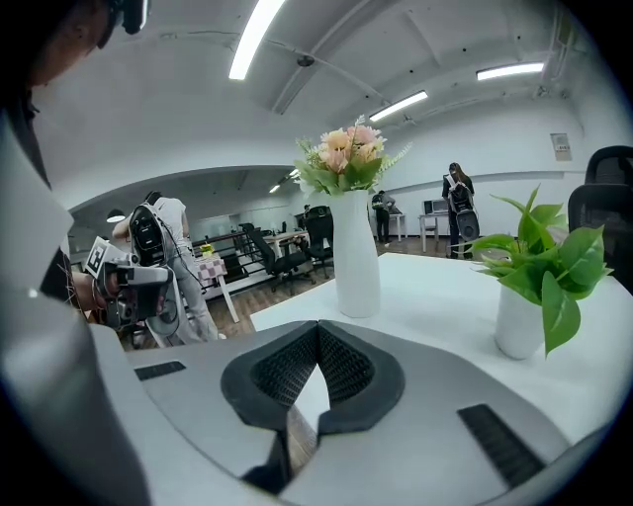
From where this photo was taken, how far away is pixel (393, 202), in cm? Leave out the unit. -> 385.0
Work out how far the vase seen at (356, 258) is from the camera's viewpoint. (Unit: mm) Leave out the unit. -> 272
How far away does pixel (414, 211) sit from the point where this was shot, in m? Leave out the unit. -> 3.702
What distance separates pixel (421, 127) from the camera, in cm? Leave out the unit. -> 268.0
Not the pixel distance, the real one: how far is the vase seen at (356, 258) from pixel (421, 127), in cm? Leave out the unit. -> 463.4
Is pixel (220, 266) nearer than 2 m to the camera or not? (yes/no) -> Yes.
